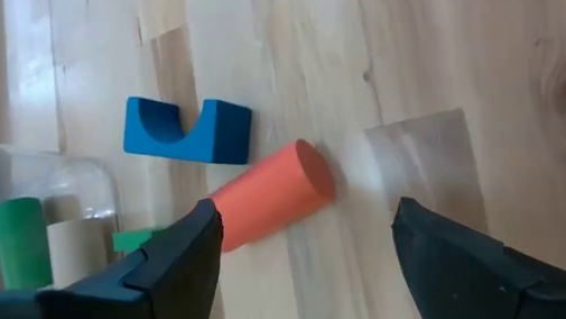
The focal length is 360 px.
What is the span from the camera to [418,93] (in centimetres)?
15.4

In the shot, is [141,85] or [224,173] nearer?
[224,173]

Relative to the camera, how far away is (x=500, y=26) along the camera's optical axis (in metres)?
0.141

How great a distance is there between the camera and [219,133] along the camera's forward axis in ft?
0.554

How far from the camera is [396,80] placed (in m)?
0.158

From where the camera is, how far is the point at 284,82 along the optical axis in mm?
182

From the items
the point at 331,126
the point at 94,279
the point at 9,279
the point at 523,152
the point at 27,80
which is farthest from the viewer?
the point at 27,80

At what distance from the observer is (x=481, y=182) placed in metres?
0.143

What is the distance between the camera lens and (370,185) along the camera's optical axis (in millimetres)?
162

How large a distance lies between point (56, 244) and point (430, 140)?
0.695 feet

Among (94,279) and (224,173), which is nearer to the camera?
(94,279)

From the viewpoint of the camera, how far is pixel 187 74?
21.0 centimetres

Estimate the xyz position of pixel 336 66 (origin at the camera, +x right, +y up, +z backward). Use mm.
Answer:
(25, 43, -170)

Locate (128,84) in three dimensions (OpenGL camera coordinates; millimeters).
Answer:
(-101, 49, -232)

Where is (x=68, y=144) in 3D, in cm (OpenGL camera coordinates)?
(-15.6, 1.1, -25.8)

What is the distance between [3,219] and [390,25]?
263 millimetres

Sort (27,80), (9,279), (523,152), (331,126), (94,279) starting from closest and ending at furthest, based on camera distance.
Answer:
(94,279) → (523,152) → (331,126) → (9,279) → (27,80)

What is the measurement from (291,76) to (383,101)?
47 mm

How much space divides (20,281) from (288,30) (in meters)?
0.227

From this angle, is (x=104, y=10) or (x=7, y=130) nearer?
(x=104, y=10)

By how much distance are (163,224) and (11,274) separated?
10.9 cm

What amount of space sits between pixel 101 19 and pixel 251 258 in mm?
193

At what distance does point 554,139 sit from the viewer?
0.436 feet
